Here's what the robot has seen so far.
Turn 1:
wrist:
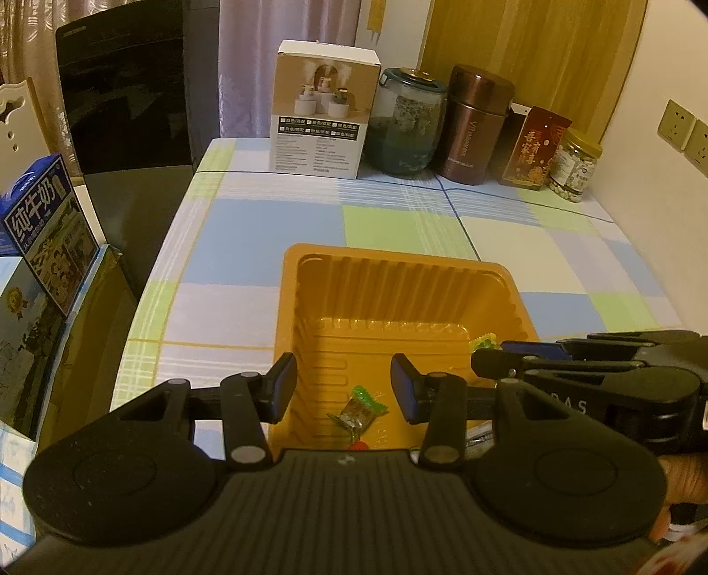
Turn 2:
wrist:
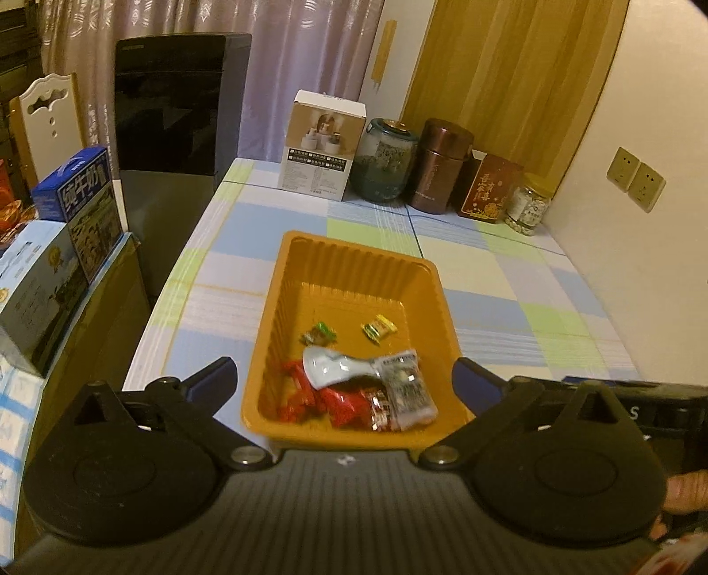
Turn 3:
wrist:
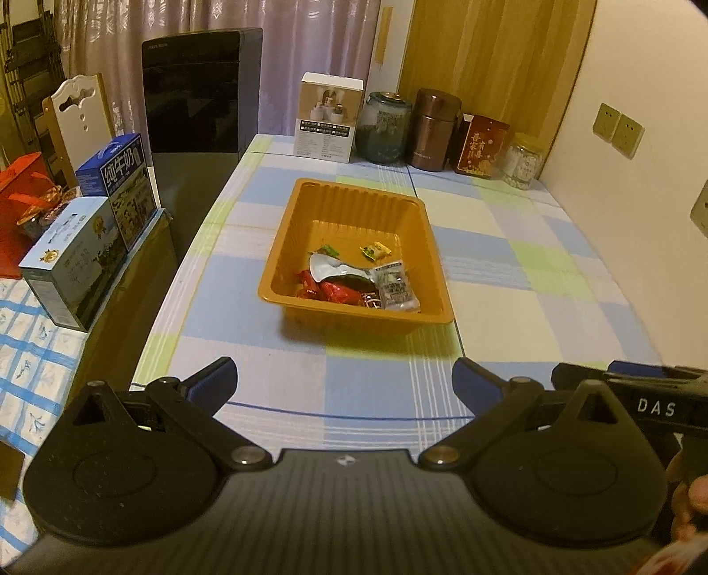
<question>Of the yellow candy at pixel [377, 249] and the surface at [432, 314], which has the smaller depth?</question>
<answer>surface at [432, 314]</answer>
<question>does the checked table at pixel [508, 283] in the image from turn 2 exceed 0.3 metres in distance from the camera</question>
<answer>Yes</answer>
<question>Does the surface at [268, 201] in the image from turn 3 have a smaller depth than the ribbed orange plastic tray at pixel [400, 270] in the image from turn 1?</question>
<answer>No</answer>
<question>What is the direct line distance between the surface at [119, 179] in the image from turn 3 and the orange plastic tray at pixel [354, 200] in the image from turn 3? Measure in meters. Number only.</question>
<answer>0.646</answer>
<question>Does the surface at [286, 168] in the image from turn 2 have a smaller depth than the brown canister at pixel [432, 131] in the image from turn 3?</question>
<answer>Yes</answer>
